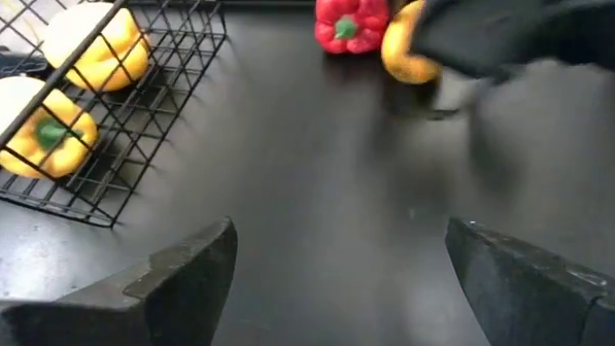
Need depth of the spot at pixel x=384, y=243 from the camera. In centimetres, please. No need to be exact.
Approx. 21 centimetres.
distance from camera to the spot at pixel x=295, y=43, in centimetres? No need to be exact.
Approx. 33 centimetres.
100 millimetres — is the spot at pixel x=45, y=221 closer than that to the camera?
No.
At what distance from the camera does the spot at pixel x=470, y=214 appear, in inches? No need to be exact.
Approx. 8 inches.
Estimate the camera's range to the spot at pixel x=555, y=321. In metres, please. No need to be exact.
Approx. 0.06 metres.
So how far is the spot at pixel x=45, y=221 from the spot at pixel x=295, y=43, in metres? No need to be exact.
Approx. 0.26 metres.
